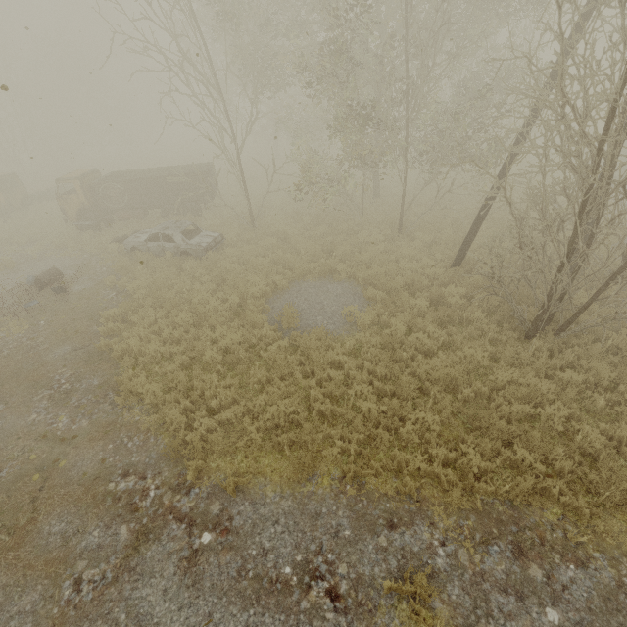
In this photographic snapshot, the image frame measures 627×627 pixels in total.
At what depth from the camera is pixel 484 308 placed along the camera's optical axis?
9.27m

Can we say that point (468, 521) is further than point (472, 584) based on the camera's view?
Yes

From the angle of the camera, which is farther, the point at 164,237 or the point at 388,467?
the point at 164,237

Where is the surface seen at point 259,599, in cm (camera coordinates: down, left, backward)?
(405, 77, -445)

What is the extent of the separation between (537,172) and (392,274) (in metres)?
4.52

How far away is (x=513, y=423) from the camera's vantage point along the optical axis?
584cm

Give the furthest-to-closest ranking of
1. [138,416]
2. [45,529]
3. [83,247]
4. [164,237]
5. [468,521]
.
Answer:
[83,247], [164,237], [138,416], [45,529], [468,521]

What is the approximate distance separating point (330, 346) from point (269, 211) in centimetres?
1175

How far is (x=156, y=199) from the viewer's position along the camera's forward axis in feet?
56.4

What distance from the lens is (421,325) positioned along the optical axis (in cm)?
847

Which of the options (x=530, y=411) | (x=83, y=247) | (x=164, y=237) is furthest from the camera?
(x=83, y=247)

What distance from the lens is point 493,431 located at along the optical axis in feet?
20.0

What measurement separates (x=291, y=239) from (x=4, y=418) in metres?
10.8

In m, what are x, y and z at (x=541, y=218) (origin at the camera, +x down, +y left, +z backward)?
(-2.27, -5.47, -7.53)

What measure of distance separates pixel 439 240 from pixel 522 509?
34.2ft

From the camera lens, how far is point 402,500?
17.6 feet

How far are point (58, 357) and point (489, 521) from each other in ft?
36.7

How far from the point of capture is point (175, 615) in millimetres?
4367

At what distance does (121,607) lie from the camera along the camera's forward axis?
4473mm

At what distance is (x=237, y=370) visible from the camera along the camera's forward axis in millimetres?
7918

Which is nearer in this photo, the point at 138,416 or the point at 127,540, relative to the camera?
the point at 127,540

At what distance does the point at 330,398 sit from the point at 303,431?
1285 mm

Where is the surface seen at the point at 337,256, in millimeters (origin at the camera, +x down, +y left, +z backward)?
(-2419, -1013, -13234)
